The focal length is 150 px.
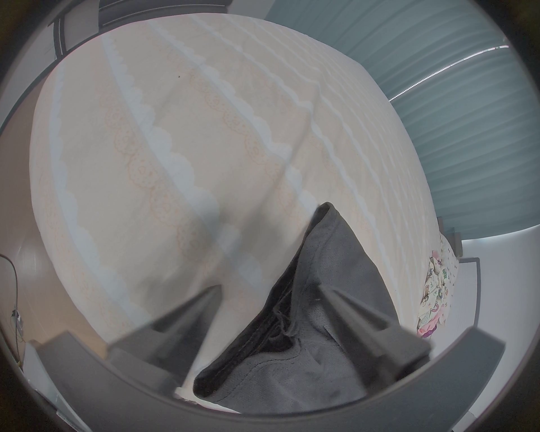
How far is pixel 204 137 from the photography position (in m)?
0.09

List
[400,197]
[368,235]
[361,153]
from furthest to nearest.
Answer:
[400,197] → [361,153] → [368,235]

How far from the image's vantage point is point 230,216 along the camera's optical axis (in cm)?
9.5

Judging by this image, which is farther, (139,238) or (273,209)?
(273,209)

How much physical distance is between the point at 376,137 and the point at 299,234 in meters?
0.32

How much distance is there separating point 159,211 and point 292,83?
22.2 cm

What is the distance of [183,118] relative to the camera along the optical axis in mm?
88

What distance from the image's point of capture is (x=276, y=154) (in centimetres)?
12.1

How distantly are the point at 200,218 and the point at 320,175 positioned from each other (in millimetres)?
121

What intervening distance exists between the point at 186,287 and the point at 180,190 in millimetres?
60

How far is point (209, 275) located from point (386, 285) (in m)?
0.27

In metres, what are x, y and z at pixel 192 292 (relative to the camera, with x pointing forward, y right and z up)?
(0.077, -0.047, -0.047)

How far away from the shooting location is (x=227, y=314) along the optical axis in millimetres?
84

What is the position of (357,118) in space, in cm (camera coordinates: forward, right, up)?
(22.9, 17.4, 19.3)

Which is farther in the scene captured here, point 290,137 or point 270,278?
point 290,137

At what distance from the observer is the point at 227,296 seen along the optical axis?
8.7cm

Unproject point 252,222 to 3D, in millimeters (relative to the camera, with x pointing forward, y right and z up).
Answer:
(102, -12, -5)

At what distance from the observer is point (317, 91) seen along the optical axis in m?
0.18

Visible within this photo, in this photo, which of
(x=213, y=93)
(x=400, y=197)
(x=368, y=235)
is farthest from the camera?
(x=400, y=197)

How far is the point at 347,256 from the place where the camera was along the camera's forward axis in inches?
5.90

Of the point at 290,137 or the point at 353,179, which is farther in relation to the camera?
the point at 353,179

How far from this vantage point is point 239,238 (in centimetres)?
9.6
